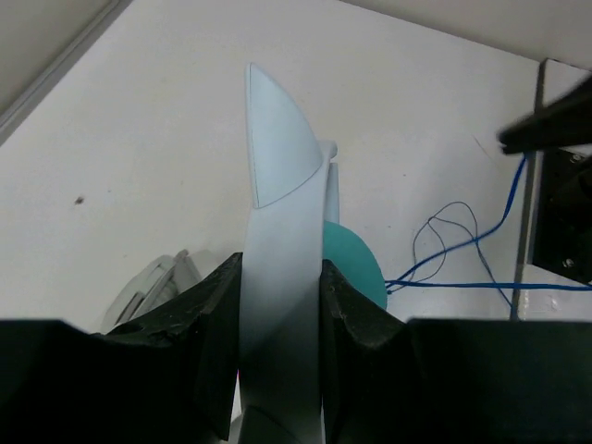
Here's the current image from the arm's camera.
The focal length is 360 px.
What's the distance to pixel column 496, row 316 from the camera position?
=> 43.0cm
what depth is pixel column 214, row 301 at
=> 9.7cm
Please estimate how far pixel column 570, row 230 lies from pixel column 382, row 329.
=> 52.3cm
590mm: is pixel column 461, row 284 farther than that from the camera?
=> No
